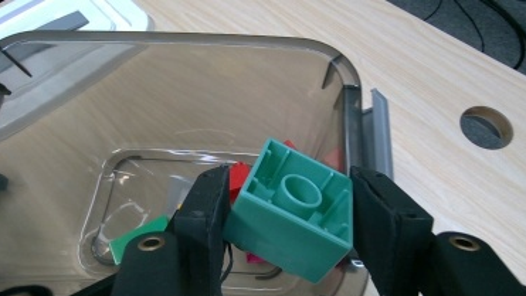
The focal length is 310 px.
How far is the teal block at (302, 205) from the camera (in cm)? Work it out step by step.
Actual span ≈ 3.5 cm
Opposite edges: (273, 263), (324, 164)
Apparent span = √((324 − 273)² + (263 − 164)²) = 111 px
Depth = focal length × actual span ÷ apparent span = 310 × 3.5 ÷ 111 = 9.8 cm
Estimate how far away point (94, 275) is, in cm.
26.3
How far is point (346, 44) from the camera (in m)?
0.354
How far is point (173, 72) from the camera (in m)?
0.217
